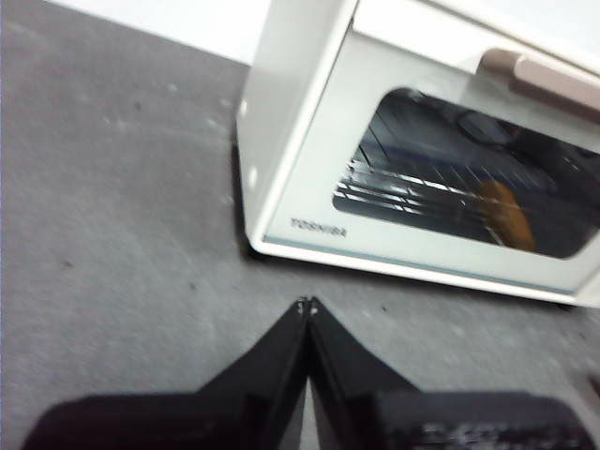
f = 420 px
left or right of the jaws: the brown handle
That's right.
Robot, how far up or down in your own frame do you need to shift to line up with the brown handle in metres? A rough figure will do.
Shift 0.06 m up to line up.
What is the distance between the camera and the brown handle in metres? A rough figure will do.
Approximately 0.22 m.
